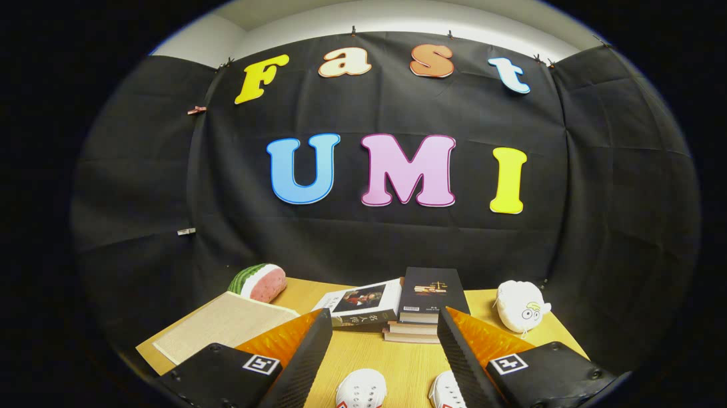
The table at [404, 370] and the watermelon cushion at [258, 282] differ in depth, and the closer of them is the table.
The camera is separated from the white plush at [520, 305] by 38 cm.
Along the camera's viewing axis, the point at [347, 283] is 89 cm out.
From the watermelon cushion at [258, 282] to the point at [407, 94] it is 98 cm.
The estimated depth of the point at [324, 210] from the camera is 89 cm.
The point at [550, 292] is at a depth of 70 cm.
